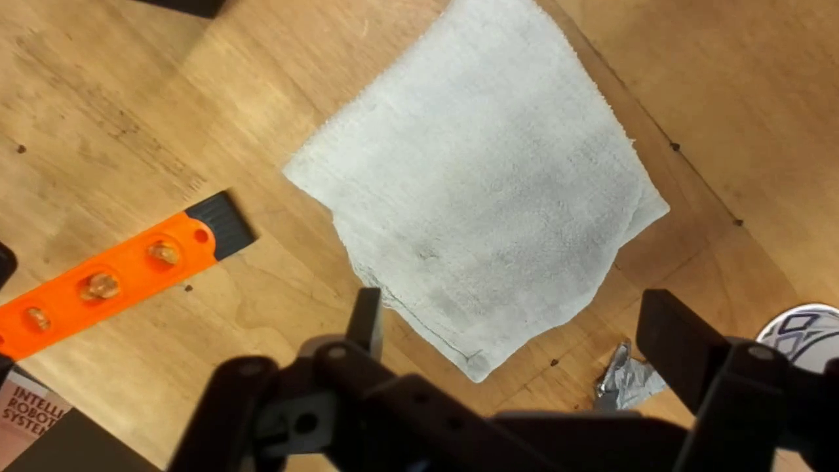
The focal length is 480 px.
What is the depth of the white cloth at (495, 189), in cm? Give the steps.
Real span: about 18.2 cm
Opposite edges: (383, 73), (594, 293)
Span in pixels = sqrt((594 - 383)^2 + (293 - 73)^2) = 305 px
Depth = focal length * real span / span in pixels = 480 * 18.2 / 305 = 28.6 cm
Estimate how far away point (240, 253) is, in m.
0.333
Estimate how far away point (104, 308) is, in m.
0.338
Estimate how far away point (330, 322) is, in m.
0.346
